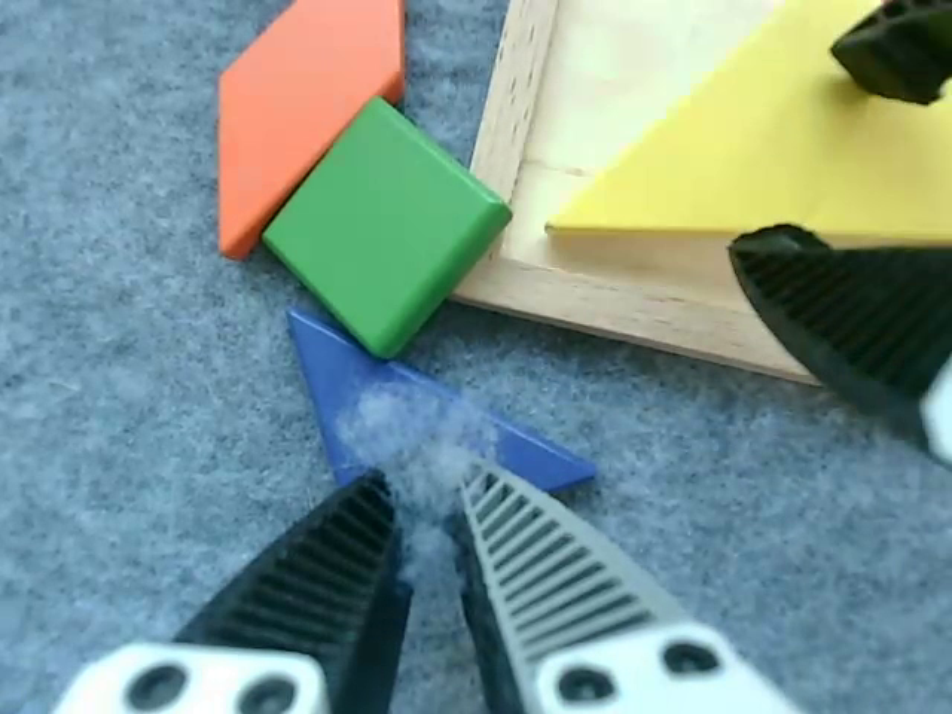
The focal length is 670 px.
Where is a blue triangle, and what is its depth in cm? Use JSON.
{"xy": [372, 402], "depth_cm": 12.3}
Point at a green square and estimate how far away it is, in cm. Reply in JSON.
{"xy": [387, 223], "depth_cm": 11.9}
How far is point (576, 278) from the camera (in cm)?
12.4
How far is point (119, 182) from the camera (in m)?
0.135
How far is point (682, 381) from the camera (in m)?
0.130
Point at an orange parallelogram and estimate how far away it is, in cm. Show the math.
Pixel: (305, 104)
Edges: (241, 55), (331, 144)
Size in pixels = sqrt((331 - 241)**2 + (144 - 55)**2) = 127 px
Real size ~ 2.5 cm
Distance = focal length * real size / size in pixels = 670 * 2.5 / 127 = 13.2 cm
